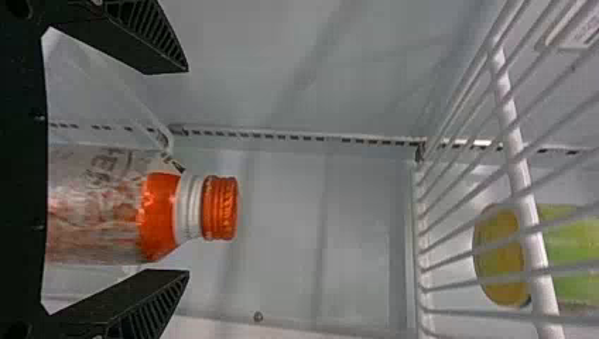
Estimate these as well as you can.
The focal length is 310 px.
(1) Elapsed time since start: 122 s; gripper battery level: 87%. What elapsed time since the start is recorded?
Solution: 122 s
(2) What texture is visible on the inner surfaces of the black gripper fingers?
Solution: The inner surfaces have a series of parallel ridges.
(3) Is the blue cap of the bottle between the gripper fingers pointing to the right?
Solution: It points right, but the cap is orange.
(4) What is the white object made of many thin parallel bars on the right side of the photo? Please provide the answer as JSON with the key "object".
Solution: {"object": "wire rack"}
(5) Determine whether the orange-capped bottle seen at (160,212) is positioned at a distance of less than 30 centimeters from the camera.
Solution: Yes.
(6) Is the distance from the camera to the surface at (293,116) greater than the distance to the surface at (507,68)?
Solution: Yes.
(7) Give me the difference in range between the surface at (55,123) and the surface at (428,147), the first being farther. A rough figure will do.
Solution: Roughly 6 centimeters.
